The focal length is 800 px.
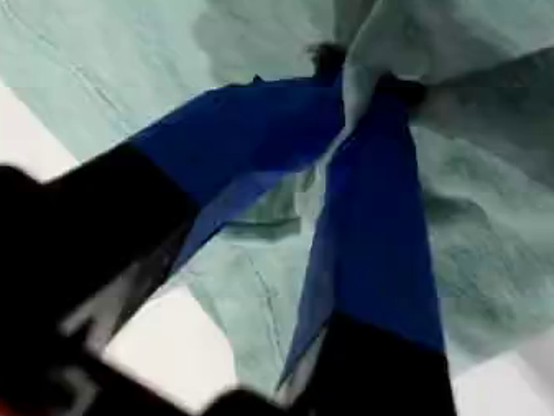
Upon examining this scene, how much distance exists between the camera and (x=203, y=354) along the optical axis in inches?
8.36

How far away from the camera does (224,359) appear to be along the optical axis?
208 millimetres

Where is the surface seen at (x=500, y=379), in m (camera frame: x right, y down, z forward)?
(0.043, 0.032, 0.154)

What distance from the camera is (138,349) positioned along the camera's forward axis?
9.08 inches

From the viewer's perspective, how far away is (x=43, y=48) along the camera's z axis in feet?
0.639

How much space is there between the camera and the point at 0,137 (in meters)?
0.215

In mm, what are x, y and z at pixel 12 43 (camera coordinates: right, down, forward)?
(-64, -40, 199)

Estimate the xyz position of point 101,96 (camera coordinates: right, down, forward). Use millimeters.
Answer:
(-41, -26, 192)

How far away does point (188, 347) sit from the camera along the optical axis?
215mm

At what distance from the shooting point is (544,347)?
14.4 cm

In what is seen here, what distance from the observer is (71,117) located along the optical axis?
200mm

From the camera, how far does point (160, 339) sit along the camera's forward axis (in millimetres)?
221
